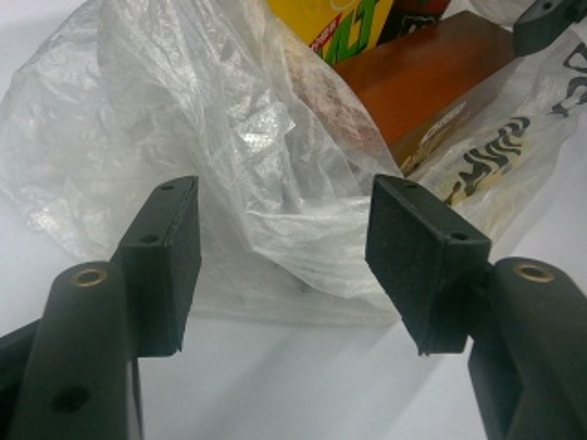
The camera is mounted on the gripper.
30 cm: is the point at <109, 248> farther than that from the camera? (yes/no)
No.
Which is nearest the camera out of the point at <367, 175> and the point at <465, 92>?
The point at <367, 175>.
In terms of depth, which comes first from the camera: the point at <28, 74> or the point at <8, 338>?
The point at <8, 338>.
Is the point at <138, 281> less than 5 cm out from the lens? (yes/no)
No.
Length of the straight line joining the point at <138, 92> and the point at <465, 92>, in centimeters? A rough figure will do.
15 cm.
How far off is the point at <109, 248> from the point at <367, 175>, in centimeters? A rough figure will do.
10 cm.
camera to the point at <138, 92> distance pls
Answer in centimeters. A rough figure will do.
12 cm.
